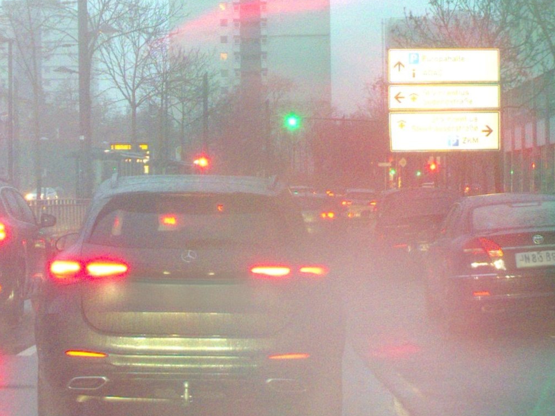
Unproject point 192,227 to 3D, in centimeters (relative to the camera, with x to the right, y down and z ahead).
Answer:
(-47, 11, 1046)

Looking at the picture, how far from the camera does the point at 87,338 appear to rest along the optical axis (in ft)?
34.2

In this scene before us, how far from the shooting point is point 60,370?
10.4m

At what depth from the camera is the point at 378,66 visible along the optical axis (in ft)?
152

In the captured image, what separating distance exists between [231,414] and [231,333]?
0.45 meters

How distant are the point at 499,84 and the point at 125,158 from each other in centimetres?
3655

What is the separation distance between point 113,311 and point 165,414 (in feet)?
2.13

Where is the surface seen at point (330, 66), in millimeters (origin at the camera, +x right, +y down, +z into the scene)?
(1302, -3470, 46372)

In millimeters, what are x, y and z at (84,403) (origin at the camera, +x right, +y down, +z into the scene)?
(-1065, 1072, 10373)

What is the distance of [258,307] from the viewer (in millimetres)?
10461

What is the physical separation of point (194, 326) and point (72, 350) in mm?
691

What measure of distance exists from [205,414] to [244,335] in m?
0.48

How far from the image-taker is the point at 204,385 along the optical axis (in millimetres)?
10407

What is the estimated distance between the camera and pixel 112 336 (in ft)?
34.3

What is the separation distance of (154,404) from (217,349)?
1.53ft

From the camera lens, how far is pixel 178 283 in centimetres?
1044

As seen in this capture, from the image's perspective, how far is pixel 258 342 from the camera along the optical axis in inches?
411

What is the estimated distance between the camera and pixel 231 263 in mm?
10460
